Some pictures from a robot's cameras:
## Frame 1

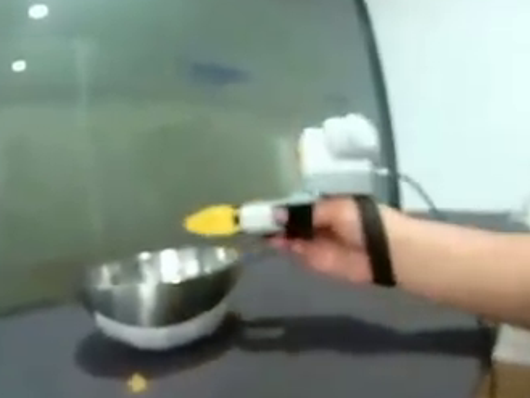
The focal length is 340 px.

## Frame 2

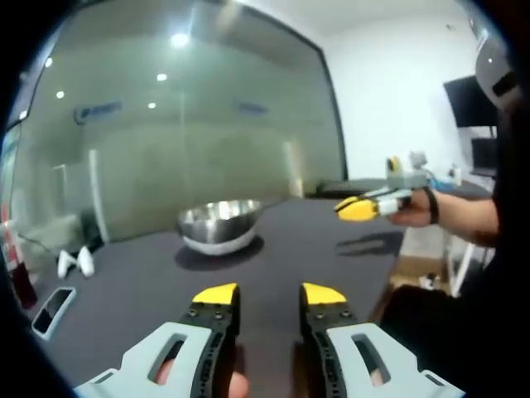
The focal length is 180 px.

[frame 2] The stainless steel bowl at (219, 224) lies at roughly 0.28 metres from the camera.
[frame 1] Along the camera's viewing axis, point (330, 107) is 1.28 metres out.
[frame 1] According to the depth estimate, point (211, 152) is 0.91 metres from the camera.
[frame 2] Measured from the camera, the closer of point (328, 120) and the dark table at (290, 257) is the dark table at (290, 257).
